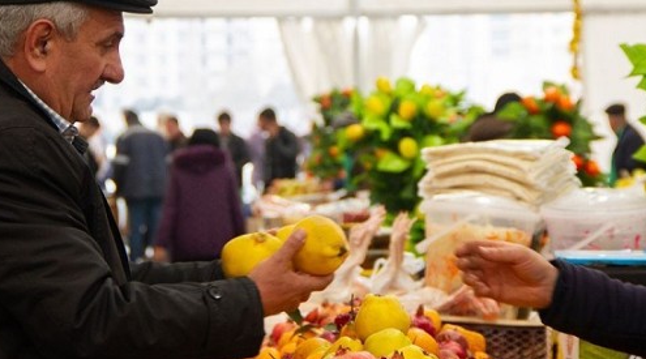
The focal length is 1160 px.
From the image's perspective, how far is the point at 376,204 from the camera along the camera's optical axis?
6194 millimetres

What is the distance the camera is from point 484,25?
17.2 m

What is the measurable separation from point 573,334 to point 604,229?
0.88 meters

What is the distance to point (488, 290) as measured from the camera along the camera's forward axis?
2187 millimetres

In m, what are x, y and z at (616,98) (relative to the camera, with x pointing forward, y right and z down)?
(16.82, 4.27, -1.18)

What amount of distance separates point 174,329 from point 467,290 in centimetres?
177

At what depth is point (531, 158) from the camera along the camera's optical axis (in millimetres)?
3780

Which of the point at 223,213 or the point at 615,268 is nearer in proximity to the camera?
the point at 615,268

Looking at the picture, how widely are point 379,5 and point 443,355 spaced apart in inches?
580

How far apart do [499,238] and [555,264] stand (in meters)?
1.06

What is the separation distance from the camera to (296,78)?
17137 mm

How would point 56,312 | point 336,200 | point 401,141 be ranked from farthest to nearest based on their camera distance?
point 336,200 > point 401,141 > point 56,312

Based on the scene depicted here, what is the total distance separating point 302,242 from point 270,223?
5.71 meters

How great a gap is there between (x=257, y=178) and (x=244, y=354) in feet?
44.9

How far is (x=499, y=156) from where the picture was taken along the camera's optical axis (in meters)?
3.86

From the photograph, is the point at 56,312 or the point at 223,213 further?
the point at 223,213

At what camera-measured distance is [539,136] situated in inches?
200

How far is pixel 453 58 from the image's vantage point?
1737 cm

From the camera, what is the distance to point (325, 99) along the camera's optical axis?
10727 millimetres

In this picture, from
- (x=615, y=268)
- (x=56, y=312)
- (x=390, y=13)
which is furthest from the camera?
(x=390, y=13)

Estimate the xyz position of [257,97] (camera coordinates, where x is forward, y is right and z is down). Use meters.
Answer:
(17.58, -0.99, -1.25)

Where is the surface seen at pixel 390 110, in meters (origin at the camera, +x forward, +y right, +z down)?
(5.96, 0.35, -0.36)
